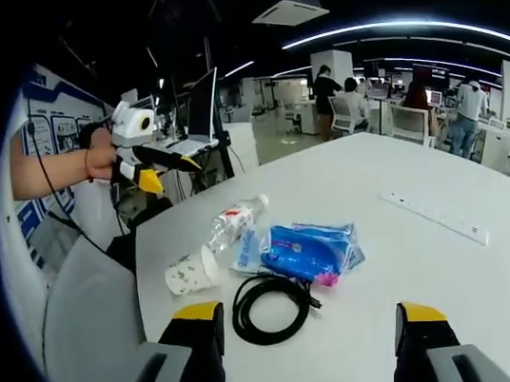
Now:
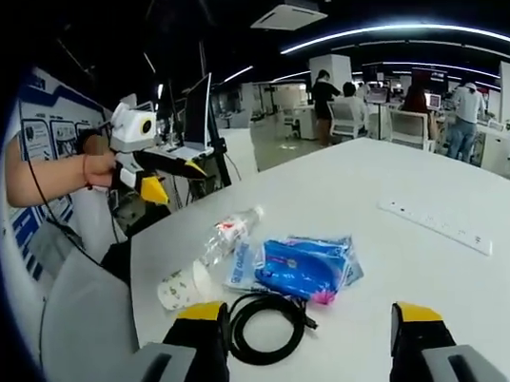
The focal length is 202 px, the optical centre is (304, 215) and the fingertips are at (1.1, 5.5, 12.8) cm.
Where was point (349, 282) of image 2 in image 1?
[352, 265]
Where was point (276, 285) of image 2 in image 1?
[281, 268]
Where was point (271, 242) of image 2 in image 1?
[277, 227]
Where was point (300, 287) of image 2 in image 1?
[305, 269]
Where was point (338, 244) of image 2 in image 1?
[341, 230]
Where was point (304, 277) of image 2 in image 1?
[309, 261]
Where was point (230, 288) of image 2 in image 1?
[237, 271]
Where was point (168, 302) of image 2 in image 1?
[176, 286]
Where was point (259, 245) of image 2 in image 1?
[265, 231]
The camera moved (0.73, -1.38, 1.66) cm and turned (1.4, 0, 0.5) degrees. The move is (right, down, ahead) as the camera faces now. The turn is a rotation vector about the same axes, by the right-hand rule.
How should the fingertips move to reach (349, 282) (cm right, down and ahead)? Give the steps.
Match in image 1: (352, 265)
Lens distortion: too large to triangulate
Depth ≈ 27.6 cm
Right of the camera ≈ 6.5 cm
Down from the camera ≈ 9.7 cm
Offset = (right, down, depth) - fingertips = (6.5, 9.7, 27.6) - (1.1, 5.5, 12.8) = (5.4, 4.2, 14.8) cm
Is that point where the fingertips would close? no
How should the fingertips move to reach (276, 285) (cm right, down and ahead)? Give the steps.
Match in image 1: (281, 268)
Lens distortion: too large to triangulate
Depth ≈ 27.6 cm
Right of the camera ≈ -4.1 cm
Down from the camera ≈ 10.1 cm
Offset = (right, down, depth) - fingertips = (-4.1, 10.1, 27.6) - (1.1, 5.5, 12.8) = (-5.2, 4.6, 14.8) cm
Is that point where the fingertips would close? no
